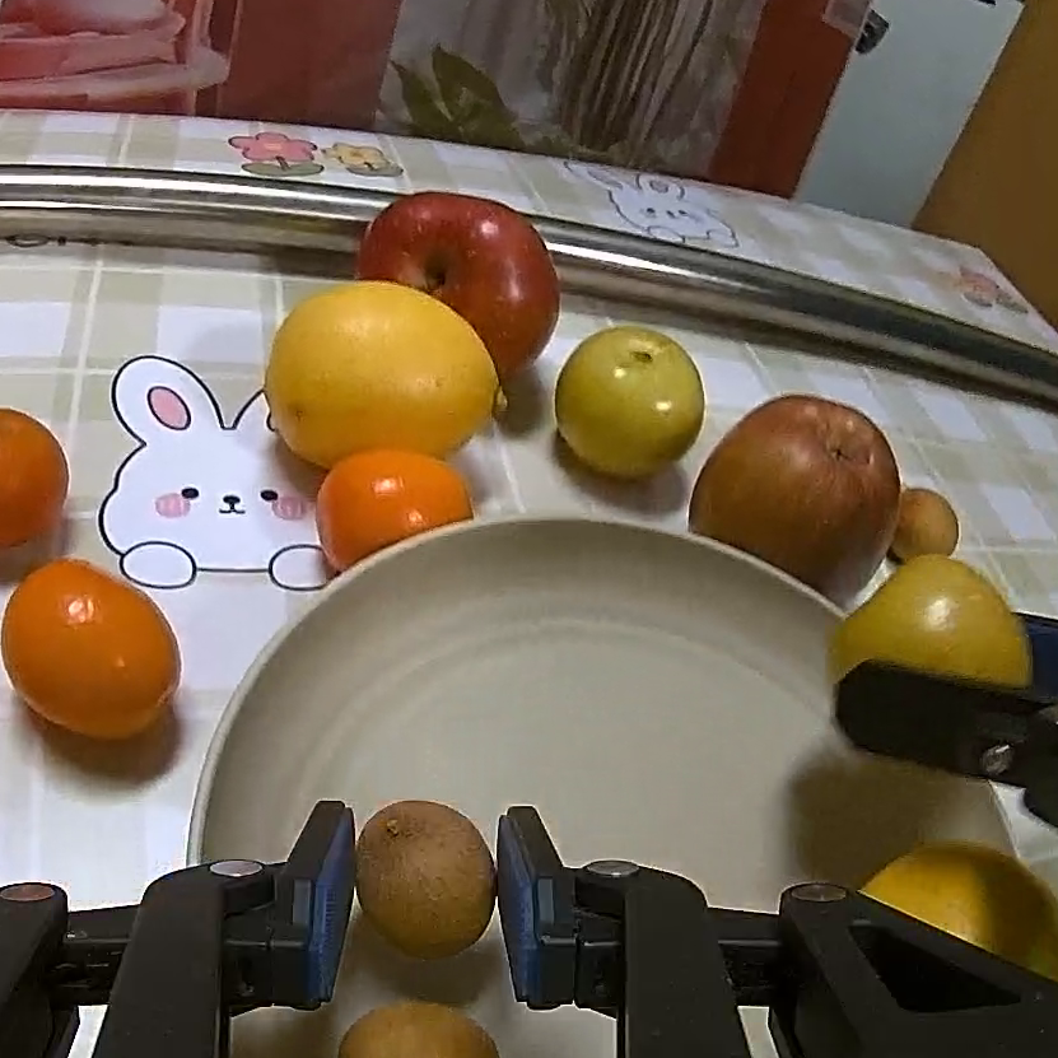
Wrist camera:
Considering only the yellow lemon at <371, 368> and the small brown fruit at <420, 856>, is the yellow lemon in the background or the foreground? the background
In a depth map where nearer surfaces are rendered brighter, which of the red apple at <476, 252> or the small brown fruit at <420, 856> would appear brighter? the small brown fruit
